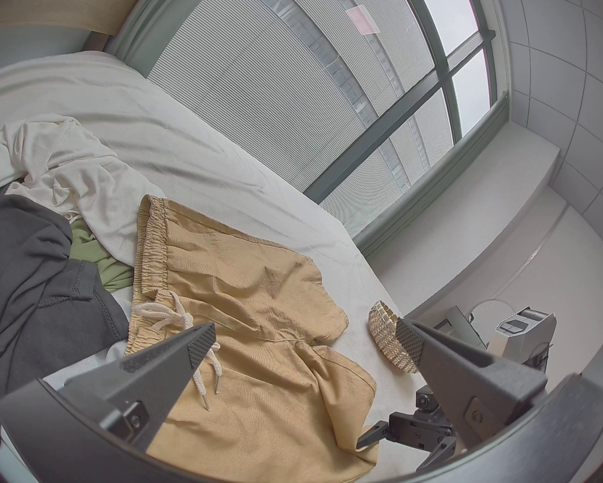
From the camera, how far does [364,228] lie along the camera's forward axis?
6.215 ft

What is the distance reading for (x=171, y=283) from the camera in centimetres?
19.5

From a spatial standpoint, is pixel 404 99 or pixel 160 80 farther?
pixel 404 99

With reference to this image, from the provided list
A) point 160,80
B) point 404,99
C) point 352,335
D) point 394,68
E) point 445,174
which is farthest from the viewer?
point 445,174

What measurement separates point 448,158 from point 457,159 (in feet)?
0.51

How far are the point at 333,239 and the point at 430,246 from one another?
1.36 meters

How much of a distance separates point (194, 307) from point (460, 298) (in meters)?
2.72

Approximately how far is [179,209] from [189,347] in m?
0.28

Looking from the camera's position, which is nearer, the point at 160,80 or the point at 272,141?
the point at 160,80

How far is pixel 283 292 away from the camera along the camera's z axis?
40.5 cm

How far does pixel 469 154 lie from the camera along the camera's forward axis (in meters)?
1.55

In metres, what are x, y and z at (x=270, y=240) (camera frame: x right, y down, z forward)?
(-0.083, -0.002, 0.508)

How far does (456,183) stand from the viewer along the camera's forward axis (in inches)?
68.24

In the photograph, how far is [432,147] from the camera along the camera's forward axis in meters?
1.50

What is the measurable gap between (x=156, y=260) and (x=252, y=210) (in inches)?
14.71

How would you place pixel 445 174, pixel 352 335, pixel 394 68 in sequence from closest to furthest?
pixel 352 335 < pixel 394 68 < pixel 445 174

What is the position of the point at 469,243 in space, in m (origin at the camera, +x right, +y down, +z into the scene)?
(1.647, 0.046, 1.540)

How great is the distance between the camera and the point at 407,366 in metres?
0.46

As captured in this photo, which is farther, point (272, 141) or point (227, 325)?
point (272, 141)

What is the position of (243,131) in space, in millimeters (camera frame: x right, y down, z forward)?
(-348, -654, 1028)

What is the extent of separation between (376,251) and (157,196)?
2.10 meters

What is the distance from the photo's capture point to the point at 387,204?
1.82m

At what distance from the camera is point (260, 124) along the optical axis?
3.396 ft
